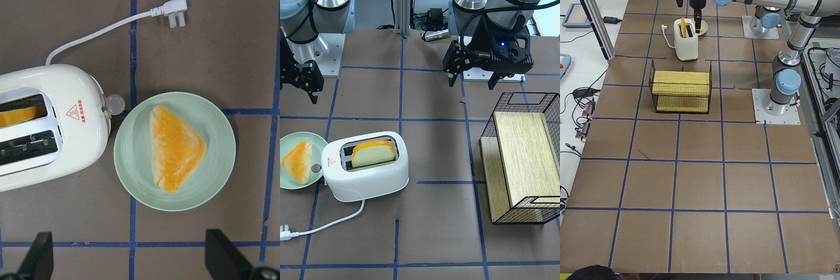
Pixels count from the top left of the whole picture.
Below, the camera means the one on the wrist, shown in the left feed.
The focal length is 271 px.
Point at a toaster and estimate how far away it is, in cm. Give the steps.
Position in the image: (77, 157)
Opposite edges: (7, 73), (34, 184)
Size in pixels = √((34 − 7)² + (184 − 73)²) = 114 px
Actual size ≈ 12.7 cm
Depth = focal length × actual size ÷ size in pixels = 271 × 12.7 ÷ 114 = 30.2 cm
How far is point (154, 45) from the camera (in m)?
0.435
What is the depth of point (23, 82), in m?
0.293
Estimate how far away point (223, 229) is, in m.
0.480
